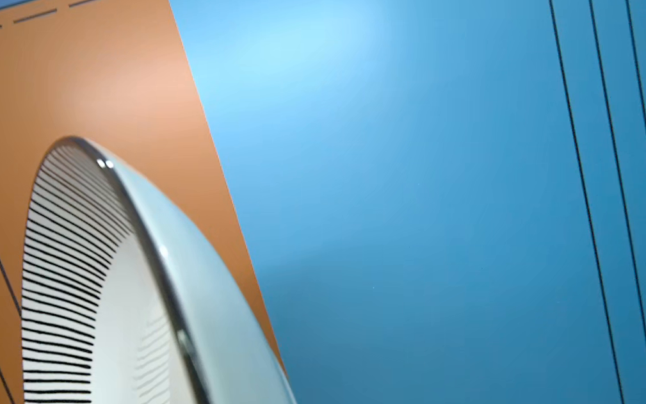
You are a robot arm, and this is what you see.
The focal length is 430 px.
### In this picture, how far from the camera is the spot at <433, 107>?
15.7 in

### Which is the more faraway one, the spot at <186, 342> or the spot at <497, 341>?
the spot at <497, 341>

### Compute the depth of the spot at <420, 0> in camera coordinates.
15.5 in

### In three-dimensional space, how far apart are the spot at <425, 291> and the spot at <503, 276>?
3.1 in

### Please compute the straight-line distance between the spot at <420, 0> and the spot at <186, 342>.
15.6 in

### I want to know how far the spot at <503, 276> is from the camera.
16.2 in

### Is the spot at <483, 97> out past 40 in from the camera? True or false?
false

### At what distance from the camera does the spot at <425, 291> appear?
16.0 in

